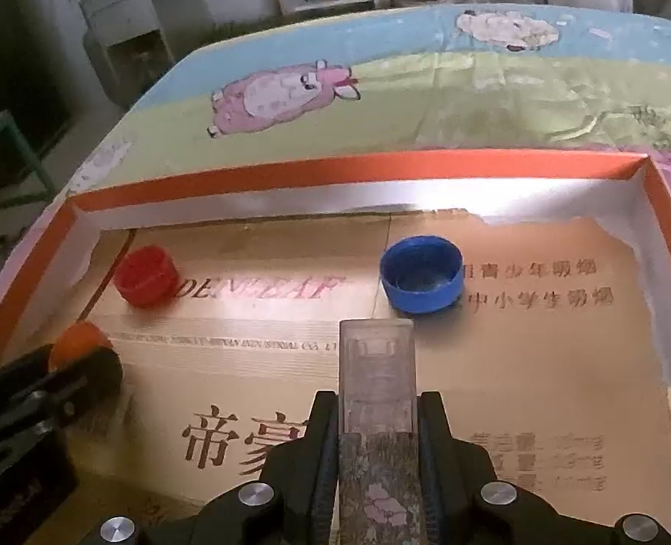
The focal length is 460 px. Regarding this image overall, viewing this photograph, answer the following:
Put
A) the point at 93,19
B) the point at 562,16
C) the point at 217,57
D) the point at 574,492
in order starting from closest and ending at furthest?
the point at 574,492
the point at 562,16
the point at 217,57
the point at 93,19

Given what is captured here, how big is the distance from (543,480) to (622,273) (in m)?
0.09

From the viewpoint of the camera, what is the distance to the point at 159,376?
0.565 ft

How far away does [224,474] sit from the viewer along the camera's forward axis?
0.14 metres

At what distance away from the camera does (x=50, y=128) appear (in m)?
2.25

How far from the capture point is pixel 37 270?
21.5 cm

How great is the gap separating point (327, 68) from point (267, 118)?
0.251 feet

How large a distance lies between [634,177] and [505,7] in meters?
0.31

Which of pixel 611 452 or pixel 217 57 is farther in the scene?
pixel 217 57

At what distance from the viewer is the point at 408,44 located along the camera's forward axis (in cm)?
33.6

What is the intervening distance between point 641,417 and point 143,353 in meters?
0.19

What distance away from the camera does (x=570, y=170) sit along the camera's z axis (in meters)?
0.16

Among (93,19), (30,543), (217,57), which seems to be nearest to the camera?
(30,543)

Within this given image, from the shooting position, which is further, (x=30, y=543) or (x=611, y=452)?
(x=30, y=543)

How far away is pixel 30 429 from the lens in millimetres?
97

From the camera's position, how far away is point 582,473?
112 millimetres

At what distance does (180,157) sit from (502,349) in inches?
9.67

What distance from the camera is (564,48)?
0.29 m

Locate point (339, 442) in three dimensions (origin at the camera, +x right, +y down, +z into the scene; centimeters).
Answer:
(0.0, 4.0, 10.5)

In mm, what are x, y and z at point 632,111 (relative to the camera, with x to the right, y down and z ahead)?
(178, -101, 226)

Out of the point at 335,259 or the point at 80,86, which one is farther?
the point at 80,86

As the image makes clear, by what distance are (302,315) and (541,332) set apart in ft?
0.29

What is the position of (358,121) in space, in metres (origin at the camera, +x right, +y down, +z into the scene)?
(0.013, -0.091, 0.269)
